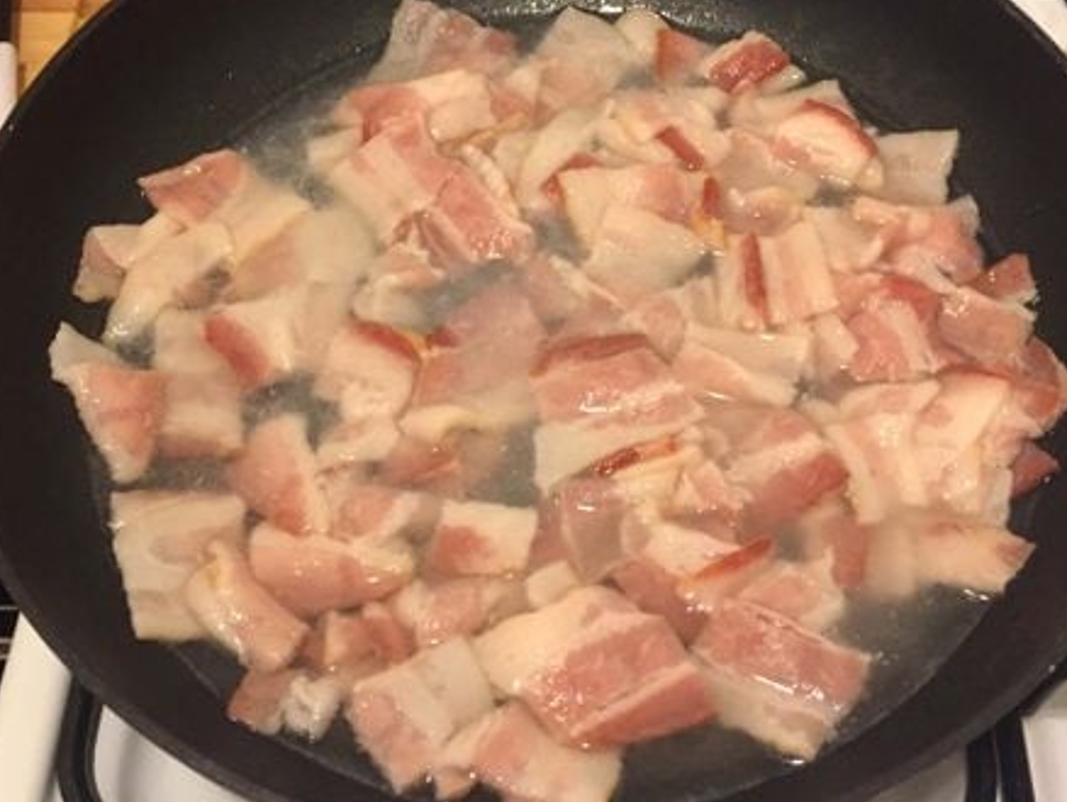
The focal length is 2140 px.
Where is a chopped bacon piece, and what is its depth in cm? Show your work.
Location: (595, 671)
Opposite edges: (476, 639), (707, 703)
Apparent size = √((707 - 476)² + (703 - 639)²) = 240 px
Actual size ≈ 5.9 cm
Distance from the camera = focal length × actual size / apparent size = 2140 × 5.9 / 240 = 52.6 cm
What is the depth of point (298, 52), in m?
0.66
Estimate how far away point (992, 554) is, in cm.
54.9
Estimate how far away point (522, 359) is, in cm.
60.1
